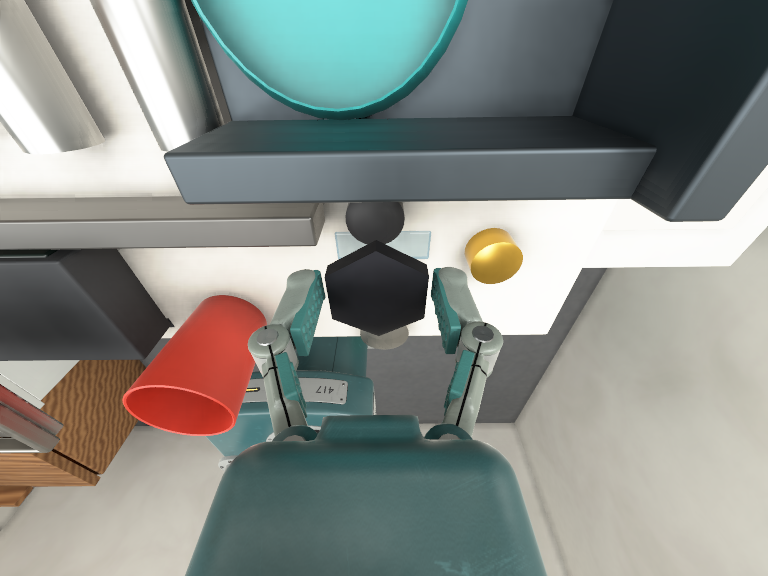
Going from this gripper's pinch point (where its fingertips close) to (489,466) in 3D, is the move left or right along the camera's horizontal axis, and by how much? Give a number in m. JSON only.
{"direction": "right", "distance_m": 0.022}

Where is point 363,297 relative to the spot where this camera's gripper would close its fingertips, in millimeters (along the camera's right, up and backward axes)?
(-6, -1, 3)

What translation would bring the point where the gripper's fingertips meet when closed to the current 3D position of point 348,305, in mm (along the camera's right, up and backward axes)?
(-12, -5, -1)

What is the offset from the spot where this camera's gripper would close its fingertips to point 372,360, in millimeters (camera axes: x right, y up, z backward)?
(-66, -434, -1609)

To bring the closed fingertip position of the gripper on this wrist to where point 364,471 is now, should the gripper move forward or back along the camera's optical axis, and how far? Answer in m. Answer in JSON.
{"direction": "back", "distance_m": 0.069}

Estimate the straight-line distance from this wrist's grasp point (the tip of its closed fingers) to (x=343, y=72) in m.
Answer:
0.108

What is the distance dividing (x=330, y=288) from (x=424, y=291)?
0.038 metres

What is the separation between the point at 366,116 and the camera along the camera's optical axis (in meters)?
0.147

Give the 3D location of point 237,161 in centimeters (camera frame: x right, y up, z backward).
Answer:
(-5.4, 4.7, -10.6)

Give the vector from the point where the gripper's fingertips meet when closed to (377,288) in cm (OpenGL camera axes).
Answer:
(0.0, 0.2, 0.6)

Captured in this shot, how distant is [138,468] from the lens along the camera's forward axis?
203.8 centimetres

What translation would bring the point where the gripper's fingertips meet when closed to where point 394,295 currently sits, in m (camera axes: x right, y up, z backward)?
(0.007, -0.001, 0.003)

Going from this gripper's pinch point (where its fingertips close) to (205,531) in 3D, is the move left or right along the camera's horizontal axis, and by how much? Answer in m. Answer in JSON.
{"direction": "left", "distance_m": 0.026}

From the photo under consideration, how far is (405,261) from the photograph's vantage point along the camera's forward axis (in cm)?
11.2

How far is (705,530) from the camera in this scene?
90.5cm

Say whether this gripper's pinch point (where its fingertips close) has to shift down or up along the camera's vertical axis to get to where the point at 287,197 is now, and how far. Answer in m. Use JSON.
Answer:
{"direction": "up", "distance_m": 0.039}

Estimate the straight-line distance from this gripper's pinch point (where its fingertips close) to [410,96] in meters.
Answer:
0.104

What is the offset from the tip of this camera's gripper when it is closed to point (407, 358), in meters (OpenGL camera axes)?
(0.143, -0.419, -1.597)

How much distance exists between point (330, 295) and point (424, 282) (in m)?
0.039

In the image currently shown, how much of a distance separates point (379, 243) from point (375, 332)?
4.3 centimetres
